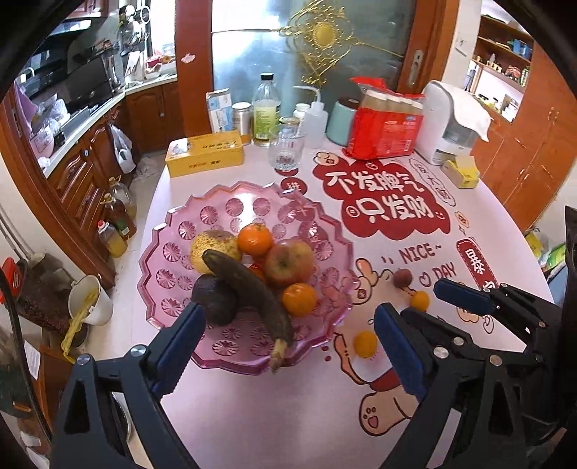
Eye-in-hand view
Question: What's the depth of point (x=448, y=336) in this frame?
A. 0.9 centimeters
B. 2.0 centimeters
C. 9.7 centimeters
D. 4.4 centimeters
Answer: C.

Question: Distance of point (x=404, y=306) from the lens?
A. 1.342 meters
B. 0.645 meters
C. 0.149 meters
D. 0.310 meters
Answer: D.

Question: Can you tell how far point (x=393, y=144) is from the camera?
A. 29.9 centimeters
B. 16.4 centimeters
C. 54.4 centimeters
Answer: C.

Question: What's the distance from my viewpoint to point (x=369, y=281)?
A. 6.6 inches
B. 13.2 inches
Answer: B.

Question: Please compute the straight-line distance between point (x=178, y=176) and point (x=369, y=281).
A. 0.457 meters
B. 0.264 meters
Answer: A.

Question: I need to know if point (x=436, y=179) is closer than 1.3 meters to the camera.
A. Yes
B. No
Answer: A.

